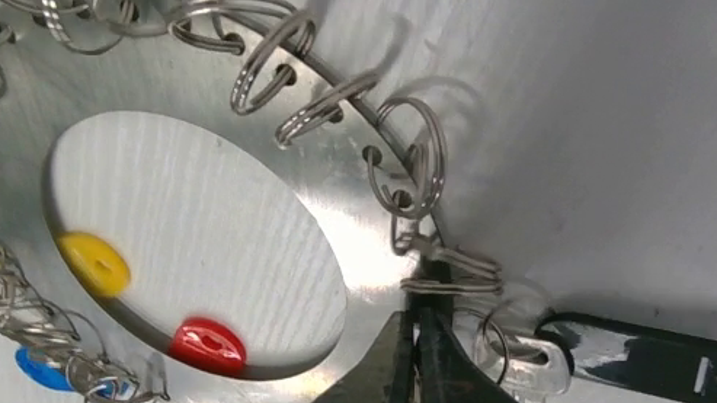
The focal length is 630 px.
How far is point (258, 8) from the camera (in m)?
0.117
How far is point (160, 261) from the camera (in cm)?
17.2
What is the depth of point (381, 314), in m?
0.156
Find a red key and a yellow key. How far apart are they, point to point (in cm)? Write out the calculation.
Red key: at (208, 346), depth: about 18.6 cm
Yellow key: at (96, 262), depth: about 17.9 cm
Gap in the image plane: about 3.9 cm
Depth gap = 18.6 - 17.9 = 0.7 cm
Total distance = sqrt(gap in the image plane^2 + depth gap^2) = sqrt(3.9^2 + 0.7^2) = 4.0 cm
